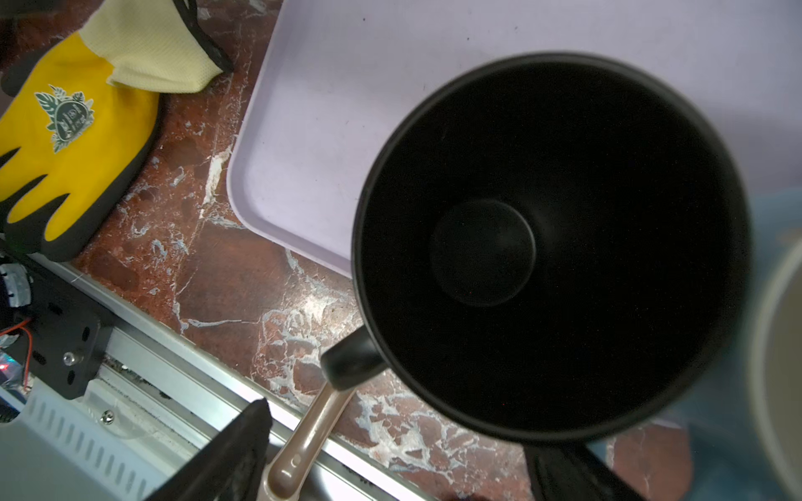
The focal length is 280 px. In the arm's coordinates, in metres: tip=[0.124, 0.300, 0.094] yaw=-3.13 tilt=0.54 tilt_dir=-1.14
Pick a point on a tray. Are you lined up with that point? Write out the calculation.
Tray: pixel (357, 58)
Where the gripper would land: (418, 341)
Error right in the image: about -0.038 m
Error up in the image: about 0.169 m
Image right, in the arm's axes = (cos(yaw), sin(yaw)) = (cos(-3.13), sin(-3.13)) = (-1.000, -0.012)
Image up, in the arm's axes = (-sin(yaw), cos(yaw)) = (0.012, -1.000)
Move = error right * image right + error up * image up = -0.038 * (-1.000, -0.012) + 0.169 * (0.012, -1.000) = (0.040, -0.169) m
New position = tip + move = (0.124, 0.300) + (0.040, -0.169) = (0.164, 0.131) m
Distance to move = sqrt(0.040^2 + (-0.169)^2) = 0.174 m
Lined up (within 0.02 m)? 0.174 >= 0.02, so no
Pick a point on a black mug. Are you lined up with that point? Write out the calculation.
Black mug: pixel (549, 253)
Where the gripper would land: (418, 341)
Error right in the image: about 0.069 m
Error up in the image: about 0.050 m
Image right, in the arm's axes = (cos(yaw), sin(yaw)) = (cos(-3.13), sin(-3.13)) = (-1.000, -0.012)
Image up, in the arm's axes = (-sin(yaw), cos(yaw)) = (0.012, -1.000)
Move = error right * image right + error up * image up = 0.069 * (-1.000, -0.012) + 0.050 * (0.012, -1.000) = (-0.068, -0.051) m
New position = tip + move = (0.124, 0.300) + (-0.068, -0.051) = (0.056, 0.249) m
Distance to move = sqrt((-0.068)^2 + (-0.051)^2) = 0.085 m
Lined up (within 0.02 m)? 0.085 >= 0.02, so no
